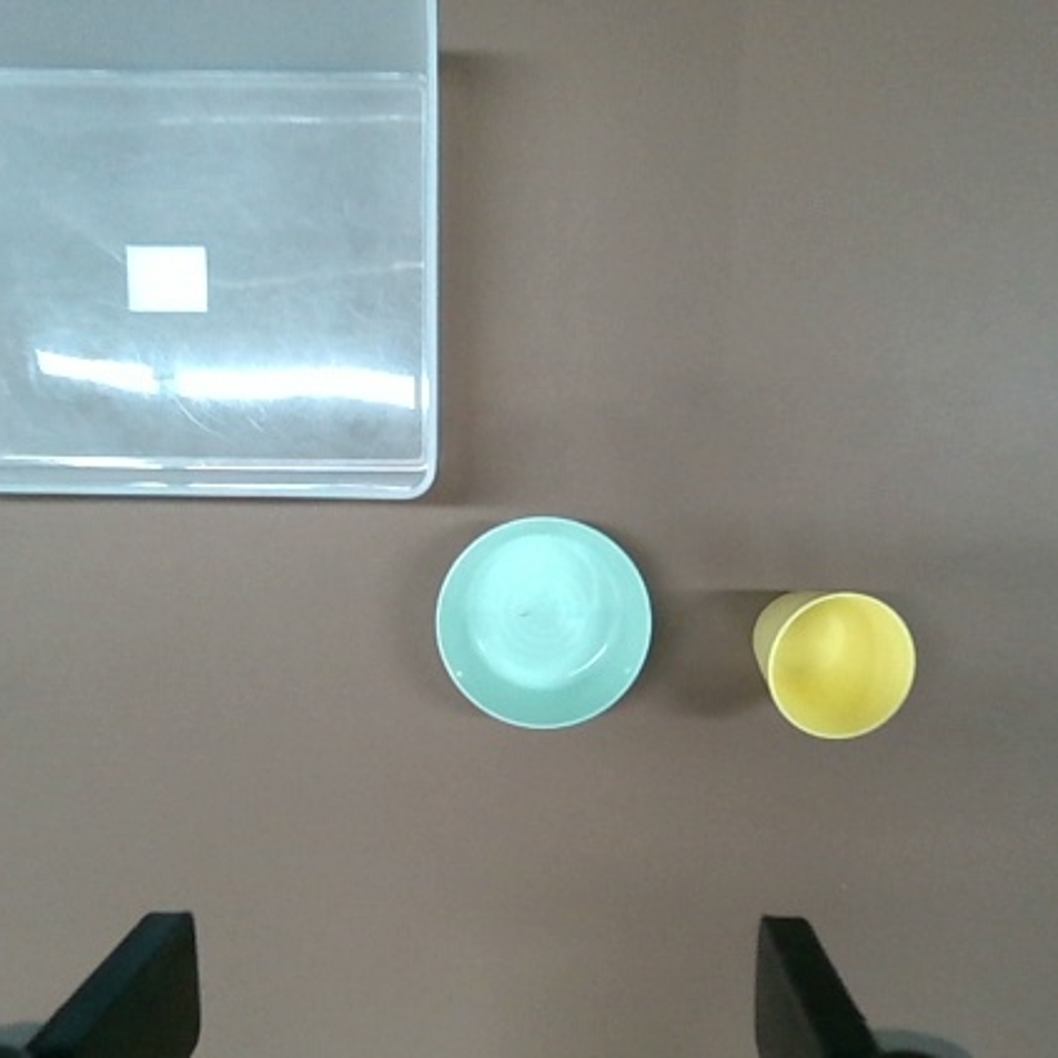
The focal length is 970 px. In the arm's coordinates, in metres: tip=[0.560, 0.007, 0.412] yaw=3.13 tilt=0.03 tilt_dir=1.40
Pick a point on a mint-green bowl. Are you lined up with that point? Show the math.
Mint-green bowl: at (542, 612)
Spot straight below the gripper: (524, 628)
Gap right in the image ≈ 0.012 m
Gap up in the image ≈ 0.009 m
Image right, in the arm's axes = (cos(yaw), sin(yaw)) = (cos(3.13), sin(3.13)) = (-1.000, 0.012)
Image up, in the arm's axes = (-sin(yaw), cos(yaw)) = (-0.012, -1.000)
Move = gap right × image right + gap up × image up = 0.012 × (-1.000, 0.012) + 0.009 × (-0.012, -1.000) = (-0.012, -0.009) m
New position = tip + move = (0.560, 0.007) + (-0.012, -0.009) = (0.548, -0.002) m
Distance to move = √((-0.012)² + (-0.009)²) = 0.015 m
Lined up (within 0.02 m)? 0.015 < 0.02, so yes
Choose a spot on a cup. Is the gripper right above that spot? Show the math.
Cup: at (837, 655)
Spot straight below the gripper: (524, 628)
Gap right in the image ≈ 0.184 m
Gap up in the image ≈ -0.017 m
Image right, in the arm's axes = (cos(yaw), sin(yaw)) = (cos(3.13), sin(3.13)) = (-1.000, 0.012)
Image up, in the arm's axes = (-sin(yaw), cos(yaw)) = (-0.012, -1.000)
Move = gap right × image right + gap up × image up = 0.184 × (-1.000, 0.012) + (-0.017) × (-0.012, -1.000) = (-0.184, 0.019) m
New position = tip + move = (0.560, 0.007) + (-0.184, 0.019) = (0.376, 0.026) m
Distance to move = √((-0.184)² + 0.019²) = 0.185 m
Lined up (within 0.02 m)? 0.185 ≥ 0.02, so no
